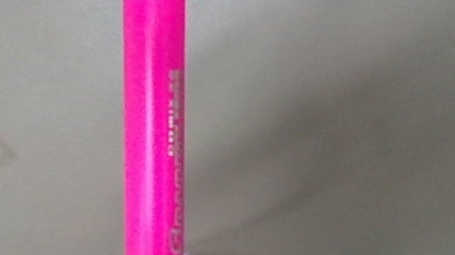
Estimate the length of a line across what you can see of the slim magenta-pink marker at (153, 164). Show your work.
True span ≈ 1.5 cm
Opposite edges: (125, 164), (183, 164)
Apparent span = 183 - 125 = 58 px
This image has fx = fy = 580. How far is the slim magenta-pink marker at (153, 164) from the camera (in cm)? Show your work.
Distance from the camera = focal length · true span / apparent span = 580 · 1.5 / 58 = 15.0 cm
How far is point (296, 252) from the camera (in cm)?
40.9
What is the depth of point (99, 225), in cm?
42.2
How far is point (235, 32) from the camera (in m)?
0.385
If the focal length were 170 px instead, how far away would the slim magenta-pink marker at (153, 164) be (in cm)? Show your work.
Distance from the camera = focal length · true span / apparent span = 170 · 1.5 / 58 = 4.4 cm
